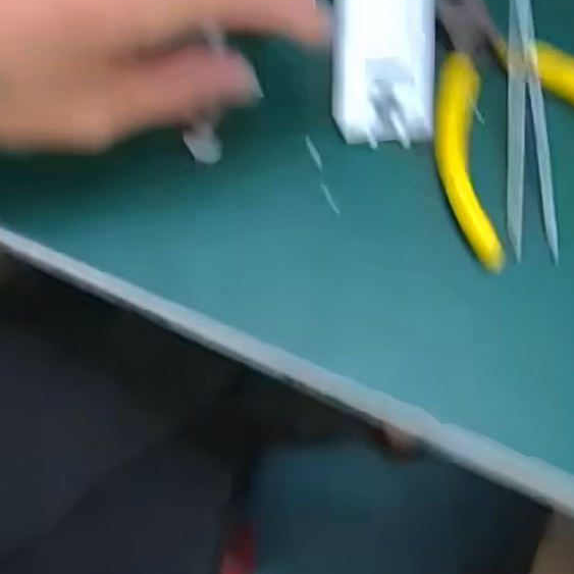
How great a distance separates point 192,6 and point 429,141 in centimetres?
10.6

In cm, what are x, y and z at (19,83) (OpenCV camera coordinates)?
(-8.0, -6.1, 22.9)

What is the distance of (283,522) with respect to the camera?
3.177ft

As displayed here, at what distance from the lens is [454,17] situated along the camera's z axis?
306 mm

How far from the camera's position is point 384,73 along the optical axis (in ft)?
0.971

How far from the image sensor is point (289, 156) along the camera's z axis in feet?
0.983

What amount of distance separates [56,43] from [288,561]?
85.3 centimetres

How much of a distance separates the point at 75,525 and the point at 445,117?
0.296 meters

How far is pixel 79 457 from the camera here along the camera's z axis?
16.68 inches

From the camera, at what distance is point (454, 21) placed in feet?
1.007

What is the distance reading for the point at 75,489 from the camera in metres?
0.418

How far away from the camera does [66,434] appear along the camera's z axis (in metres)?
0.426

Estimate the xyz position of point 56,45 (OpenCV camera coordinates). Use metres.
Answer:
(-0.067, -0.071, 0.222)

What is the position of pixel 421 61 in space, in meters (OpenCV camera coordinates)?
(0.054, -0.089, 0.292)

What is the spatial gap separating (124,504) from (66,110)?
257 mm

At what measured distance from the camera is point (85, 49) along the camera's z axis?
0.227 meters
